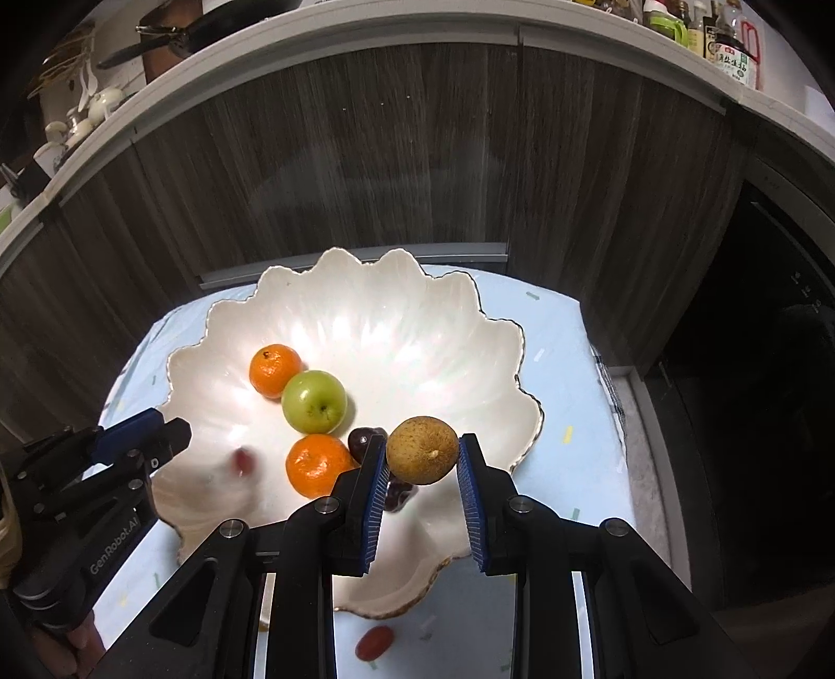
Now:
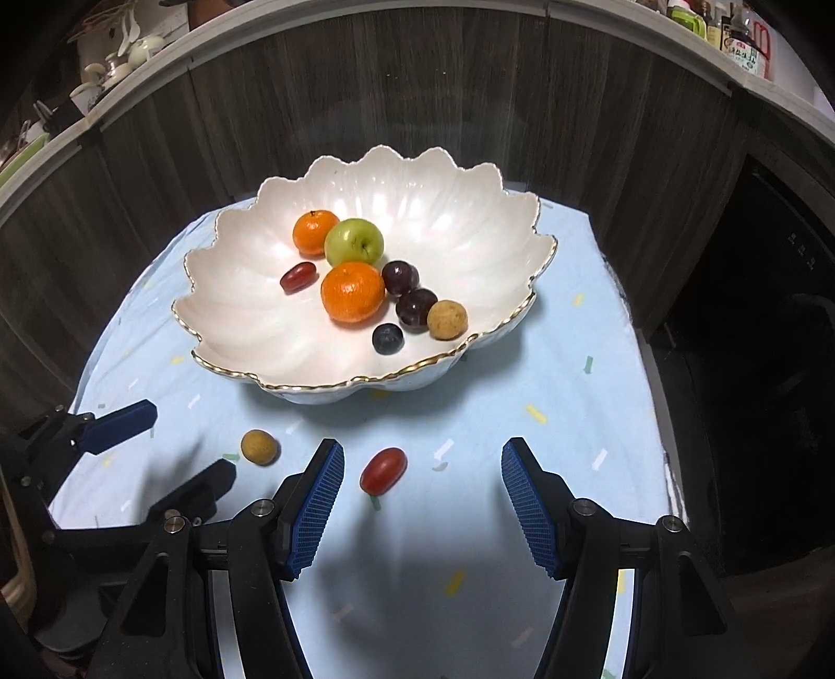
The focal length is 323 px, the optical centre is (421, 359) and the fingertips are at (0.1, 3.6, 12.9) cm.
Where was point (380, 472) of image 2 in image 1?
[371, 648]
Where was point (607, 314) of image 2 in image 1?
[598, 448]
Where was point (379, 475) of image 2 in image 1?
[371, 650]
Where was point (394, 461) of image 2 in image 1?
[383, 639]
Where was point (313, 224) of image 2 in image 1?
[270, 369]
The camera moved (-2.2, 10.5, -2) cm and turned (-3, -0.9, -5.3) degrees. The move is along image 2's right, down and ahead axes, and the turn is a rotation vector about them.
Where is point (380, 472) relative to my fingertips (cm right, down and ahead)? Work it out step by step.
Match in image 1: (371, 648)
Lens distortion: too large to triangulate
Estimated depth ≈ 16.8 cm
Right of the camera ≈ -2.3 cm
Down from the camera ≈ 6.2 cm
Offset = (right, down, depth) − fingertips = (-2.3, 6.2, 16.8) − (0.1, 3.6, 12.9) = (-2.4, 2.6, 3.9) cm
Is that point where the fingertips would close? no
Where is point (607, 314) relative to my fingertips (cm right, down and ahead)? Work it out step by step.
Match in image 1: (598, 448)
Lens distortion: too large to triangulate
Estimated depth ≈ 23.2 cm
Right of the camera ≈ 15.2 cm
Down from the camera ≈ -3.7 cm
Offset = (right, down, depth) − fingertips = (15.2, -3.7, 23.2) − (0.1, 3.6, 12.9) = (15.1, -7.3, 10.3) cm
Is that point where the fingertips would close? no
